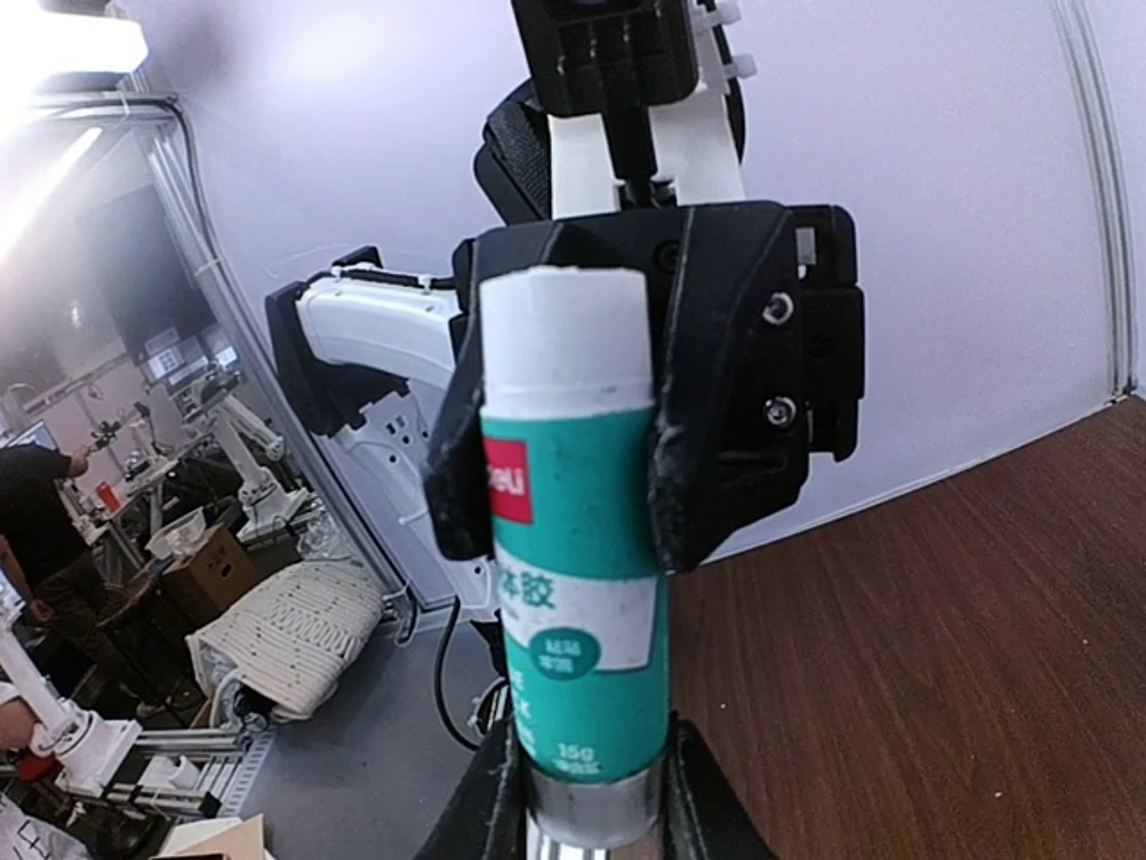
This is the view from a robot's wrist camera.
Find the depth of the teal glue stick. 6.6 centimetres
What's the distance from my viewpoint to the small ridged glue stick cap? 6.6 centimetres
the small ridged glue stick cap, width 1.9 centimetres
